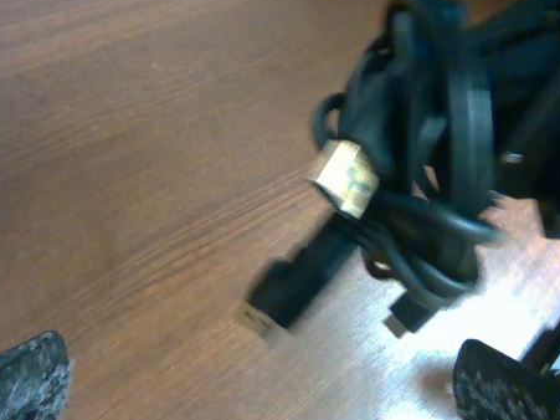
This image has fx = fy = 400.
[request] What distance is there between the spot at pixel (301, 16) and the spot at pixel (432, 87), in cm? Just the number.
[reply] 54.6
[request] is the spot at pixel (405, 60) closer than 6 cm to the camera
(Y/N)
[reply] N.
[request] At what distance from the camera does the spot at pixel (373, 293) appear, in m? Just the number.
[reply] 0.453
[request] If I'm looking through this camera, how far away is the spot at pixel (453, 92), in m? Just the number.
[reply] 0.088
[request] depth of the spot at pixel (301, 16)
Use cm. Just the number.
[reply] 57.8
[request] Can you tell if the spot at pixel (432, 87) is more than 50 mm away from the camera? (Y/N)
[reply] Y.
